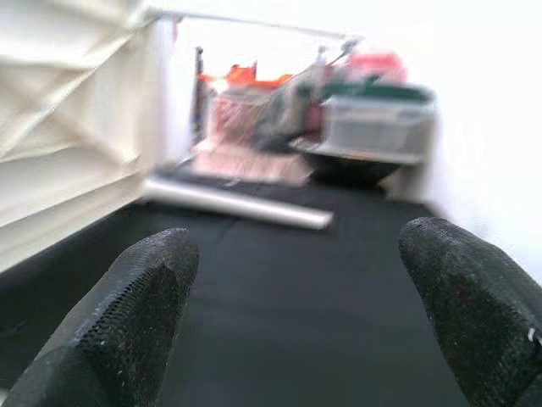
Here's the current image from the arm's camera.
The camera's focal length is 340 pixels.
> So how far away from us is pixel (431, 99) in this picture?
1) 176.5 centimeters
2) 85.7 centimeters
2) 85.7 centimeters
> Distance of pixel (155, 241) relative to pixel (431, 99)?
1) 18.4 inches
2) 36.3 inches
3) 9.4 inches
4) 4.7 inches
2) 36.3 inches
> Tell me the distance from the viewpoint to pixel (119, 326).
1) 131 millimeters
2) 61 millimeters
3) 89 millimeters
2) 61 millimeters
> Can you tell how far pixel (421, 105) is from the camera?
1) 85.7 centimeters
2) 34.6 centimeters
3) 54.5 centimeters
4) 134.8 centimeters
1) 85.7 centimeters
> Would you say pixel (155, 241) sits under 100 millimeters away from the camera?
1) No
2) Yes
2) Yes
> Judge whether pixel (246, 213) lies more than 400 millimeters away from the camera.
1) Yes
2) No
1) Yes
